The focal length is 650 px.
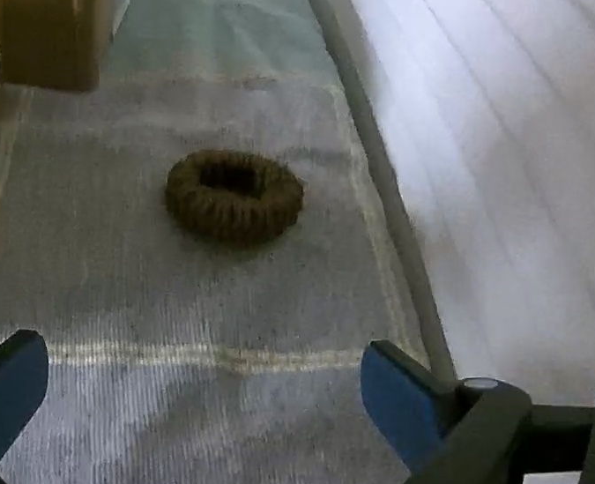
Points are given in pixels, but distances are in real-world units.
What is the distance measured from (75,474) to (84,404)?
23 millimetres

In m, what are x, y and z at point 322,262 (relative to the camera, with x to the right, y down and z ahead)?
(0.009, 0.007, 0.237)

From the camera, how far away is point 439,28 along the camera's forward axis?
25.7 cm

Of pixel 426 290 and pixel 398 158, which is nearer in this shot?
pixel 426 290

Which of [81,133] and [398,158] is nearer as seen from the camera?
[81,133]

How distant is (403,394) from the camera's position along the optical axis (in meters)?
0.114

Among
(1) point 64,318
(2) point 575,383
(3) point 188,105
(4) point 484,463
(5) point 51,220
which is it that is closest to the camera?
(4) point 484,463

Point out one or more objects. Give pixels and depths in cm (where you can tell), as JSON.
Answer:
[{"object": "open box", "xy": [70, 4], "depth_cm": 24.9}, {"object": "brown fuzzy ring", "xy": [234, 196]}]

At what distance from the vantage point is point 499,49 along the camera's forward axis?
0.691 feet

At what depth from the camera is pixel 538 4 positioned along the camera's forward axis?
0.610 feet

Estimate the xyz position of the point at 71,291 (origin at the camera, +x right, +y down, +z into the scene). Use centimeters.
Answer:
(-7.3, 1.7, 20.5)

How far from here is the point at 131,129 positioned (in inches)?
10.27

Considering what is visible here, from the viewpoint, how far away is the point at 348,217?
0.258 metres

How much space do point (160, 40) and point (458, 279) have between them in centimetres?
19.4

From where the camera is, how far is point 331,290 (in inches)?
9.11

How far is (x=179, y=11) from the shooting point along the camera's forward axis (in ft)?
1.136

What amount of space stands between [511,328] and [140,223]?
0.131 metres

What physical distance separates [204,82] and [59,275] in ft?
0.424
